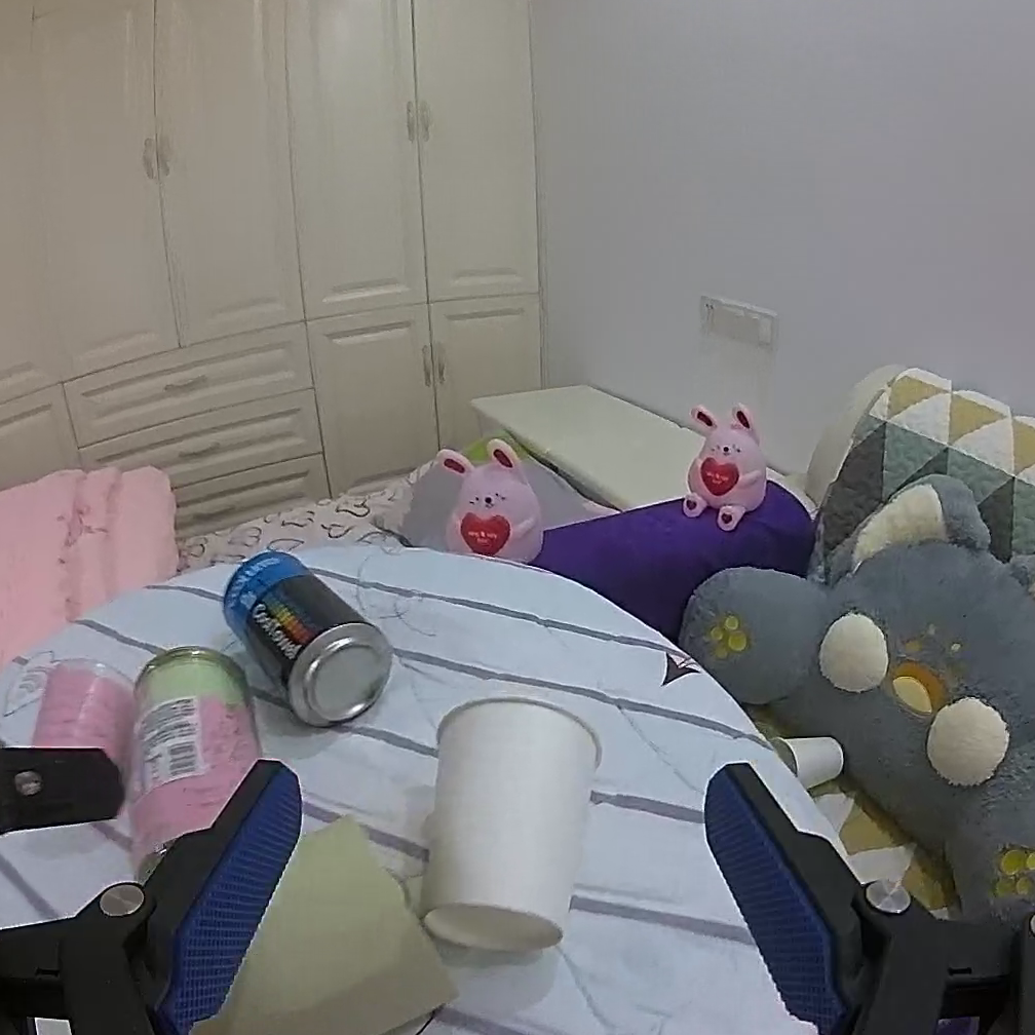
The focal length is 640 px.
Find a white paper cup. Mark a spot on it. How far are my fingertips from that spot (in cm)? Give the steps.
Where the fingertips would meet: pixel (506, 782), depth ≈ 12.9 cm
White paper cup: pixel (513, 763), depth ≈ 23.2 cm
Ahead = object depth - fingertip depth = 23.2 - 12.9 = 10.3 cm
Right of the fingertips ≈ 0.4 cm
Down from the fingertips ≈ 2.2 cm
Straight-line distance = √(ahead² + right² + down²) = √(10.3² + 0.4² + 2.2²) = 10.5 cm
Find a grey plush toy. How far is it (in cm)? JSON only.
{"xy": [948, 665], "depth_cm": 54.9}
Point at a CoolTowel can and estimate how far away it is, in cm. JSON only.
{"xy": [314, 647], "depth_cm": 31.0}
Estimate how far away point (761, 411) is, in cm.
122.6
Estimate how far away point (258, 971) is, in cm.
15.9
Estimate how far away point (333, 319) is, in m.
1.749
